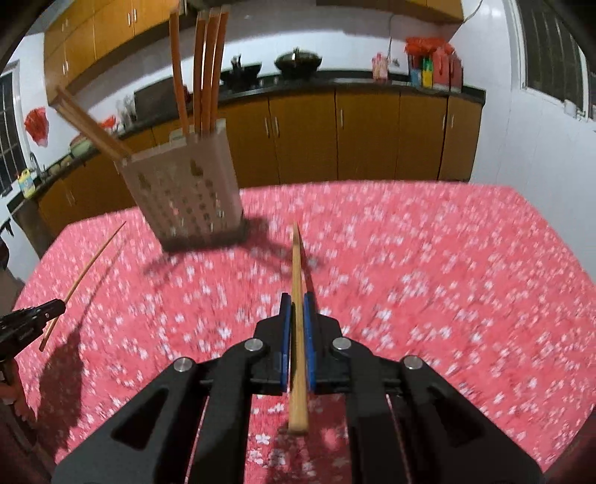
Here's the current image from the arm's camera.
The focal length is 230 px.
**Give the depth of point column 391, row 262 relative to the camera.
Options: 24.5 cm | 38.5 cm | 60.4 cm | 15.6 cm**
24.5 cm

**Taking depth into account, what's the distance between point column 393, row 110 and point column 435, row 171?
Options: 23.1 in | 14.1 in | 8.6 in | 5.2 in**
23.1 in

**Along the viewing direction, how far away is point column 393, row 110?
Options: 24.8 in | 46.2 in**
46.2 in

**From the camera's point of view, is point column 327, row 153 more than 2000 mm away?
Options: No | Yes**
No

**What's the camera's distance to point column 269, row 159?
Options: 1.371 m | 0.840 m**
1.371 m

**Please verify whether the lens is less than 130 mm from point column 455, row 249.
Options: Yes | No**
No

